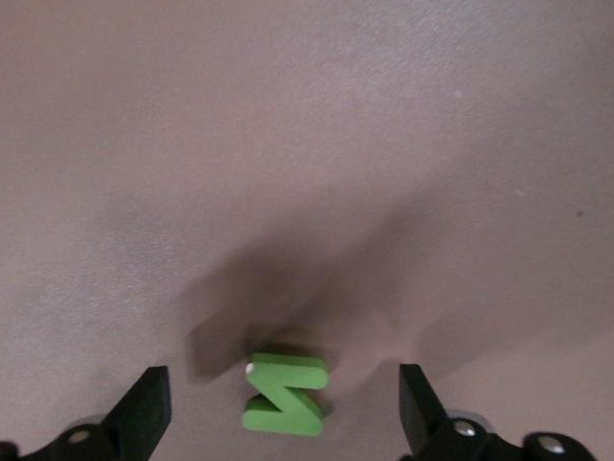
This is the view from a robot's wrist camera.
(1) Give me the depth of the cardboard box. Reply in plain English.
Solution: I can't find the cardboard box in this picture.
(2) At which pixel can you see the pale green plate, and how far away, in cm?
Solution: I don't see a pale green plate.
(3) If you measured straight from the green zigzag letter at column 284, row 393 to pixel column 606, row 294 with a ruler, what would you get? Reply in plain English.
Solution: Between the green zigzag letter at column 284, row 393 and pixel column 606, row 294, the distance is 12.8 centimeters.
